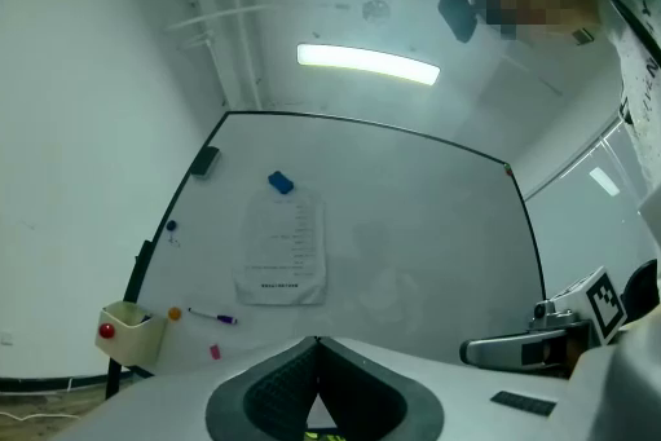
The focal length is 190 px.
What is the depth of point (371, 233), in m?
0.47
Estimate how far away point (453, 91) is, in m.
1.71
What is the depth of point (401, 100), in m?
2.04
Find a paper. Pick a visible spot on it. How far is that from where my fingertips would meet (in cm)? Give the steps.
Where the fingertips would meet: at (328, 333), depth ≈ 11.0 cm
Paper: at (282, 267), depth ≈ 43.4 cm
Ahead = object depth - fingertip depth = 43.4 - 11.0 = 32.4 cm
Right of the fingertips ≈ -8.2 cm
Down from the fingertips ≈ -0.2 cm
Distance = √(ahead² + right² + down²) = √(32.4² + (-8.2)² + (-0.2)²) = 33.4 cm
